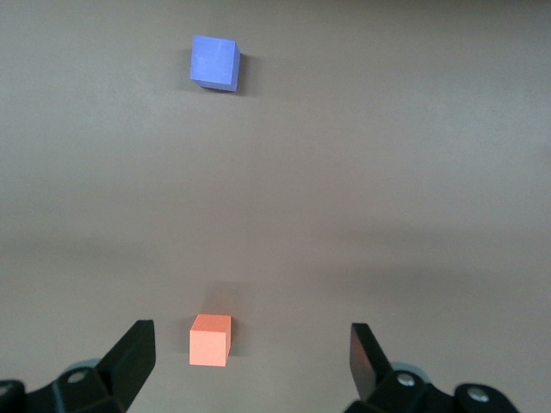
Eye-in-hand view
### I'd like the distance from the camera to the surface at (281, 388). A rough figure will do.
around 0.63 m

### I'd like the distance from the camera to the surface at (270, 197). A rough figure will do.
around 0.56 m

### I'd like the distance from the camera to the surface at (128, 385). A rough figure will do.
around 0.12 m

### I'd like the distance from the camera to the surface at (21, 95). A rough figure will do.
around 0.53 m

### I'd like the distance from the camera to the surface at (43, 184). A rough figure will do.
around 0.56 m

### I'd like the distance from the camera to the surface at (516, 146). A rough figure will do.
around 0.55 m

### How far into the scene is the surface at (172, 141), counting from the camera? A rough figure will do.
around 0.55 m

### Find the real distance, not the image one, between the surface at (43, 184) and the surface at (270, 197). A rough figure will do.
around 0.39 m

